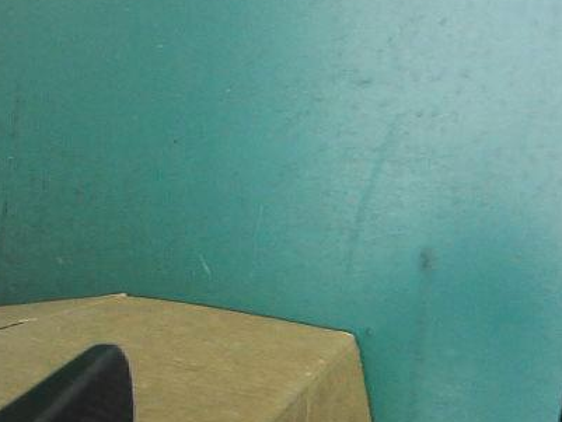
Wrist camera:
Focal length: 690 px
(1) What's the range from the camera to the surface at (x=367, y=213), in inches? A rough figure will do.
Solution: 11
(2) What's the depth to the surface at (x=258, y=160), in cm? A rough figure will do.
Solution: 30
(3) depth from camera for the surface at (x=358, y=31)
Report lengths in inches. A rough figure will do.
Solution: 11
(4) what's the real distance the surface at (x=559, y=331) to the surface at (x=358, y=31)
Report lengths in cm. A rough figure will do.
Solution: 14
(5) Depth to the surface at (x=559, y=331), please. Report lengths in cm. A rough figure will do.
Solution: 26
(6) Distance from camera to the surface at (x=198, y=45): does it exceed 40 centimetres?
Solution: No.
